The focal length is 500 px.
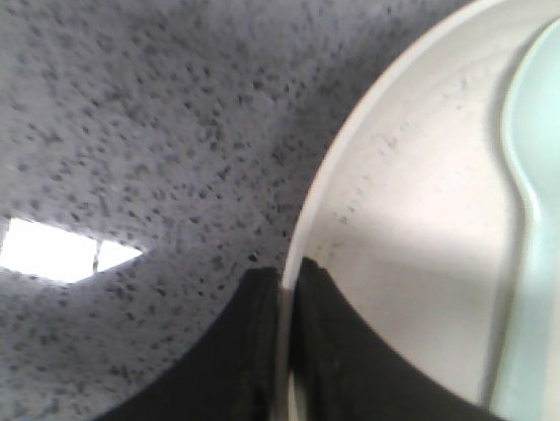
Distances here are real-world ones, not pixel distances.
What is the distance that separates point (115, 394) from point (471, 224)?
0.386ft

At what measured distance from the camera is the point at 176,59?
0.140 meters

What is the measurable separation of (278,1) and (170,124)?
48 millimetres

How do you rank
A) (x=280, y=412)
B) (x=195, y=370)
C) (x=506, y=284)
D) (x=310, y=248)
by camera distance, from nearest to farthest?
(x=195, y=370) < (x=280, y=412) < (x=310, y=248) < (x=506, y=284)

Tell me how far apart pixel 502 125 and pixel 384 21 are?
1.92 inches

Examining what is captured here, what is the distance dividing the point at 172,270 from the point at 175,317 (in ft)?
0.044

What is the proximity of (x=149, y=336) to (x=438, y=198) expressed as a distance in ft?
0.316

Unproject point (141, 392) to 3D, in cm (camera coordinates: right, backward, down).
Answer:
(-1.9, -7.0, 2.5)

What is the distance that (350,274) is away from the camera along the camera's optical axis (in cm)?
14.9

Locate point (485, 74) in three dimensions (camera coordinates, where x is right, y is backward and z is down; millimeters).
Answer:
(63, -150, -41)

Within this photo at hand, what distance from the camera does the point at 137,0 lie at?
0.450 ft

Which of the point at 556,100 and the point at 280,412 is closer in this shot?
the point at 280,412

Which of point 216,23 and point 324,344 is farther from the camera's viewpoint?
point 216,23

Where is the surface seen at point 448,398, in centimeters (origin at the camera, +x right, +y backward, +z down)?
(2.3, -6.8, 2.5)

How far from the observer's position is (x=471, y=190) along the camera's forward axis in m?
0.157

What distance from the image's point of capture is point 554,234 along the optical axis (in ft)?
0.527

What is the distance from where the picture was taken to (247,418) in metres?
0.069

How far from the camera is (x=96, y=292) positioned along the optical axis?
142 mm

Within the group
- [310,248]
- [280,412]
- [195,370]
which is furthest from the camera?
[310,248]

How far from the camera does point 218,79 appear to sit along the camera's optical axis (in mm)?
142

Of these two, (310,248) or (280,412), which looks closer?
(280,412)

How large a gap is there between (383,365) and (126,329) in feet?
0.295

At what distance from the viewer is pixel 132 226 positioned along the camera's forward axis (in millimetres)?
141
